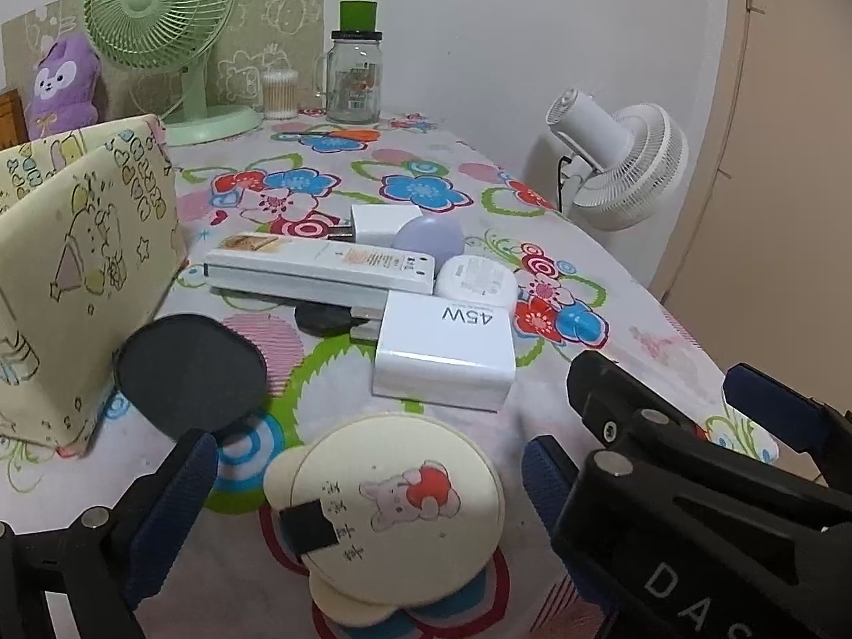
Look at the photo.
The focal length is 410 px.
(1) Is the width of the white charger block located at [441, 350] shorter than 4 centimeters? Answer yes or no.
Solution: No
(2) Getting the white fan to the white charger block located at [441, 350] means moving it which way on screen, right or left?
Solution: Left
(3) What vertical direction in the picture is the white fan from the pale yellow fabric box located at [22, 305], up or down?
Solution: Up
(4) From the viewpoint of the camera, is the pale yellow fabric box located at [22, 305] to the right or left of the white charger block located at [441, 350]?
Solution: Left
